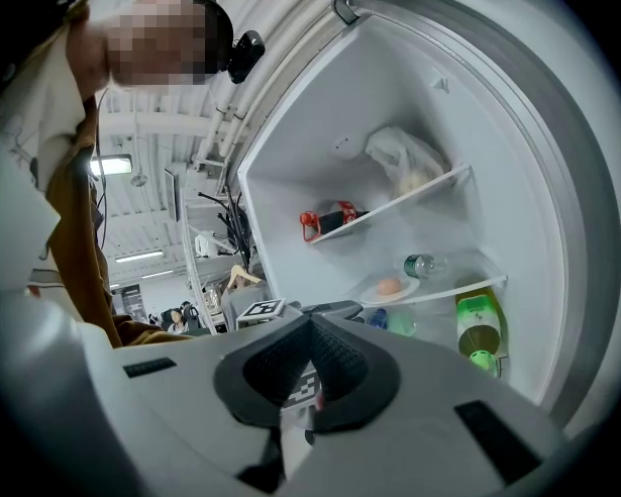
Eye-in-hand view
Estimate how far from the lens the point at <373, 136> is. Use centimeters. Return JSON. -> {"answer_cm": 33}
Distance of the point at <219, 223> from the lens (centimeters)? Return JSON. -> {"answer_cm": 134}
i need the depth for the point at <172, 293>
Use centimeters. Return JSON. -> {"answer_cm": 327}
Next, the distance between the point at <172, 293> and the point at <219, 223>. Use centimeters. Return JSON. -> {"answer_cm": 380}
